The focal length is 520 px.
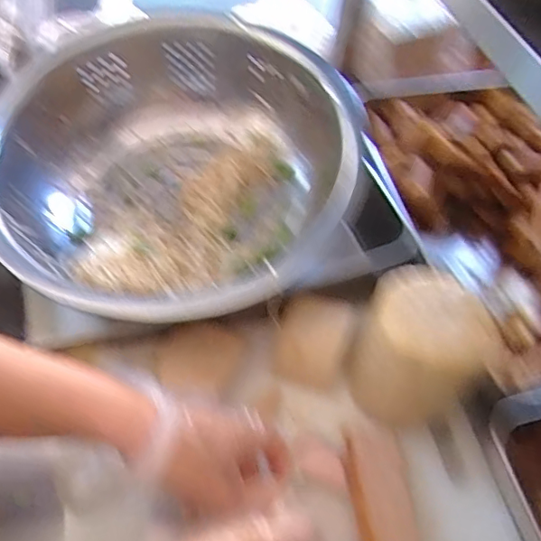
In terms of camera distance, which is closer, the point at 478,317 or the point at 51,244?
the point at 478,317

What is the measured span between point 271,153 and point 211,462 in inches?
14.81

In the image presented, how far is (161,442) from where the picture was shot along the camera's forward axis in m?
0.342

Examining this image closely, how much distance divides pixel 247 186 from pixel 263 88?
119 millimetres

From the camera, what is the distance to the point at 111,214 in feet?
1.941

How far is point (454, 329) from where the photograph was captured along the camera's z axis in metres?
0.428

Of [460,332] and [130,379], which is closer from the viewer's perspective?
[130,379]

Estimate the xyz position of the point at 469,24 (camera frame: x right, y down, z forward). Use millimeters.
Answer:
(149, -184, 392)

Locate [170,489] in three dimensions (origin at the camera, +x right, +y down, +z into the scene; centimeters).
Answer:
(-6.7, 14.6, 35.0)

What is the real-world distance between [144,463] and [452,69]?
2.092 ft

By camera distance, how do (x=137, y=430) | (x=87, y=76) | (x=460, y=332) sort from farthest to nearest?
1. (x=87, y=76)
2. (x=460, y=332)
3. (x=137, y=430)

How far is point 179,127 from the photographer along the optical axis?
2.114ft

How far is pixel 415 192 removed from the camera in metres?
0.584

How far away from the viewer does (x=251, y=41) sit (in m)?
0.579

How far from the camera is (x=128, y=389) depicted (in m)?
0.351

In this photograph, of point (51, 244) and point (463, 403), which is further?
point (51, 244)

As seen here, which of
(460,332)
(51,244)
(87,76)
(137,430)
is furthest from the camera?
(87,76)

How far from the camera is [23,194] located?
20.86 inches

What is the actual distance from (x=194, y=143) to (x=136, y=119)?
0.073 metres

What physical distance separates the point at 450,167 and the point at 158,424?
0.444 meters

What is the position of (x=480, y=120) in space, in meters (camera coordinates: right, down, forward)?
(0.254, -0.181, 0.634)

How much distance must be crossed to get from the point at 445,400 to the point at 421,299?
0.323ft

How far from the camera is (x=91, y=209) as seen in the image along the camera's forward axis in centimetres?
59.1
